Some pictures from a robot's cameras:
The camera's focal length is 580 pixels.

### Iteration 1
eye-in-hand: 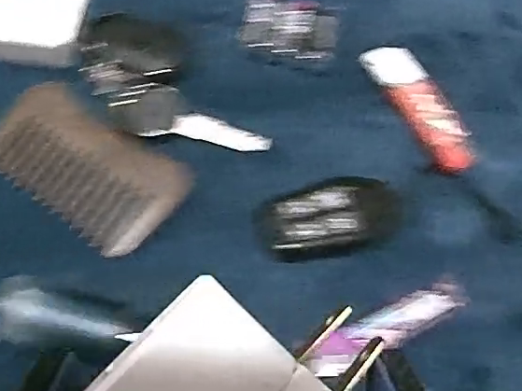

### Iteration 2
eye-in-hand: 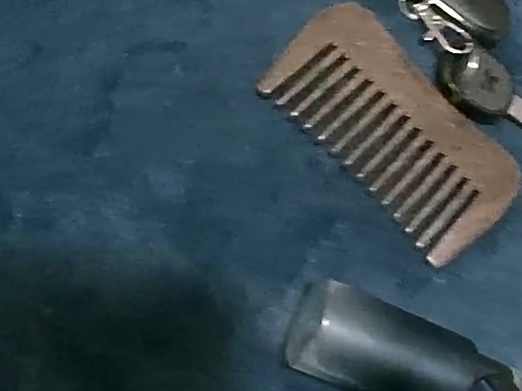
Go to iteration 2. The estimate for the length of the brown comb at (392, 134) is 9.2 cm.
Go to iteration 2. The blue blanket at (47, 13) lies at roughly 17.7 cm from the camera.
